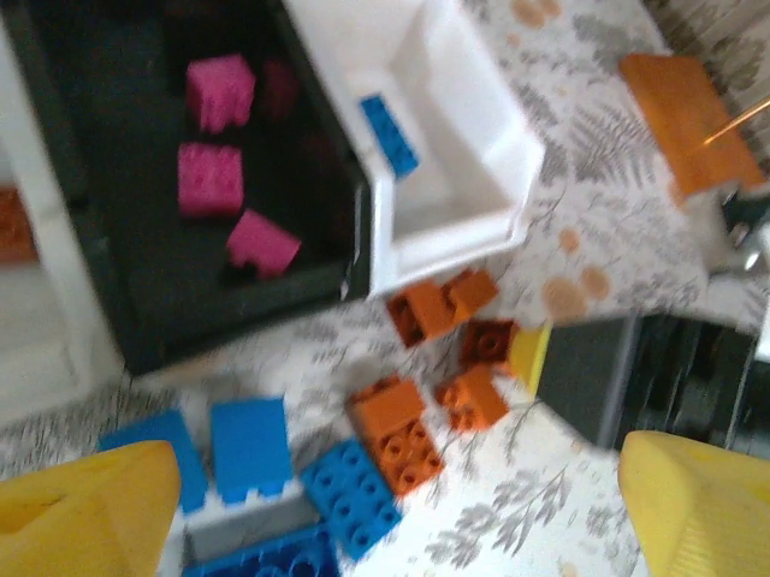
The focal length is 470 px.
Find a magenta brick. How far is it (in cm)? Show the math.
Position in the image: (258, 243)
Endpoints: (233, 230), (287, 265)
Apparent span = sqrt((287 - 233)**2 + (265 - 230)**2) = 64 px
Actual span ~ 3.2 cm
Depth = focal length * actual span / apparent span = 470 * 3.2 / 64 = 23.5 cm
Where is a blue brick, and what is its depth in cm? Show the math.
Position in the image: (249, 444)
Endpoints: (243, 401), (255, 488)
Apparent span = sqrt((255 - 243)**2 + (488 - 401)**2) = 88 px
Actual span ~ 3.7 cm
Depth = focal length * actual span / apparent span = 470 * 3.7 / 88 = 19.8 cm
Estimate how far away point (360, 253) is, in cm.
23.3
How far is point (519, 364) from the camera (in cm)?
22.9
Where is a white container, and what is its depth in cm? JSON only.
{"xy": [415, 53], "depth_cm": 32.7}
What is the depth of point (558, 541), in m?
0.279
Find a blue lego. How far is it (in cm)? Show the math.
Position in the image: (351, 495)
Endpoints: (325, 455), (378, 539)
Apparent span = sqrt((378 - 325)**2 + (539 - 455)**2) = 99 px
Actual span ~ 4.7 cm
Depth = focal length * actual span / apparent span = 470 * 4.7 / 99 = 22.3 cm
